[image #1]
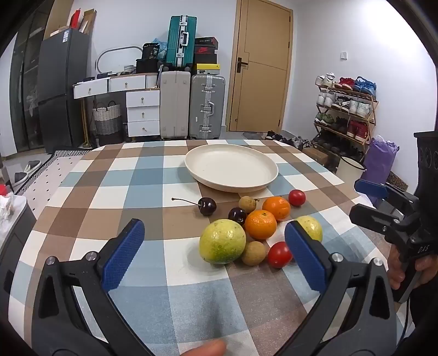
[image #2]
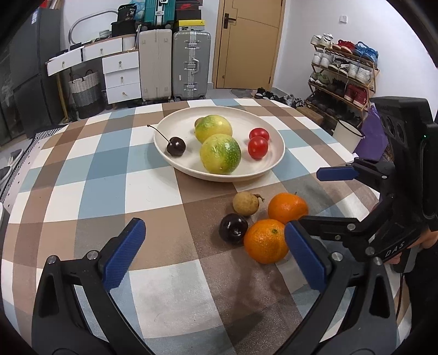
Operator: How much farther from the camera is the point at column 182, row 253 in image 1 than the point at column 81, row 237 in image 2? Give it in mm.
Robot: 60 mm
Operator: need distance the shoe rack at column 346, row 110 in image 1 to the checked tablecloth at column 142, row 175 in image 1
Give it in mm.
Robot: 1885 mm
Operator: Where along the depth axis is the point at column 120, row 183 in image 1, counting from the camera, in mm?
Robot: 333 mm
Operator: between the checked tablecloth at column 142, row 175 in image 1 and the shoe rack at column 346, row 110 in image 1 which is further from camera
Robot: the shoe rack
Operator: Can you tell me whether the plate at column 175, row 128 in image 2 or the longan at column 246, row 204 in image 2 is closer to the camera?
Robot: the longan
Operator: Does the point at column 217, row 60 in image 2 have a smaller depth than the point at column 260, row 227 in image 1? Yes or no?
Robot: no
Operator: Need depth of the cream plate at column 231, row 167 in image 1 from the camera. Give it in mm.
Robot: 433 mm
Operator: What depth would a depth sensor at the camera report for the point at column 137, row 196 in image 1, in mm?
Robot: 302 mm
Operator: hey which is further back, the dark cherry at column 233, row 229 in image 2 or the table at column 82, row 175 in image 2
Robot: the table
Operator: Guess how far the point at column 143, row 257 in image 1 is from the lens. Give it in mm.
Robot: 190 mm
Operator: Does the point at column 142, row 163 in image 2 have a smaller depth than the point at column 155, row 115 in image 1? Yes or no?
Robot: yes
